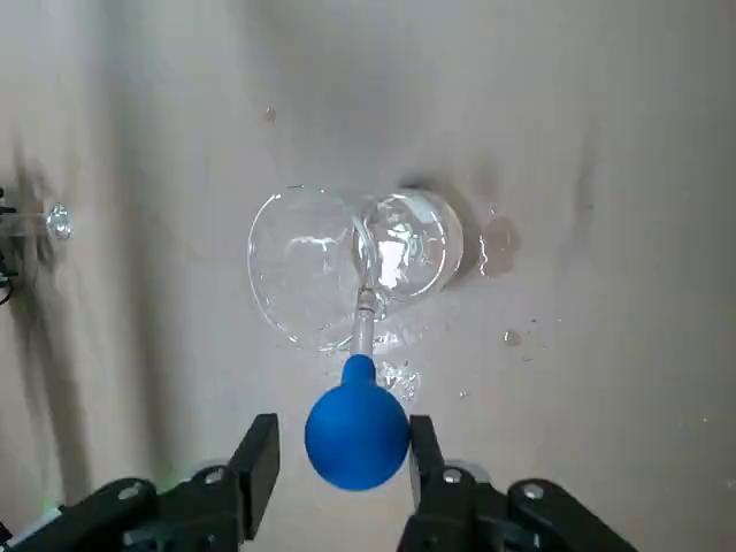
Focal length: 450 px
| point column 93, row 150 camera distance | 580 mm |
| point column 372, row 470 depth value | 131 mm |
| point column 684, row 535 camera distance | 270 mm |
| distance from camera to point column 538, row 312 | 295 mm |
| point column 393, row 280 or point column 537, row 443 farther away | Point column 537, row 443 |
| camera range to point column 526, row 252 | 293 mm |
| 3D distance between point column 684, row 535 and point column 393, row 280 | 237 mm |
